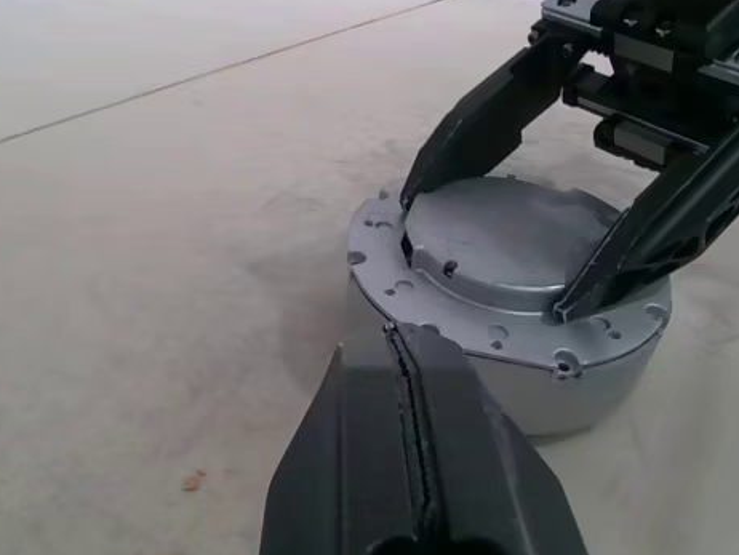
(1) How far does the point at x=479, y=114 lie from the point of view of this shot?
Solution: 19.9 cm
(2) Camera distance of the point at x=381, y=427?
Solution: 6.7 cm
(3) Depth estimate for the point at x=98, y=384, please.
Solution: 17.5 cm
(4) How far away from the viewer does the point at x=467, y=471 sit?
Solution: 6.3 cm
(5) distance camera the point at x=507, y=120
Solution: 20.8 cm
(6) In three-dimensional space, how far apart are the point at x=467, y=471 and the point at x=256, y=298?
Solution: 15.8 cm
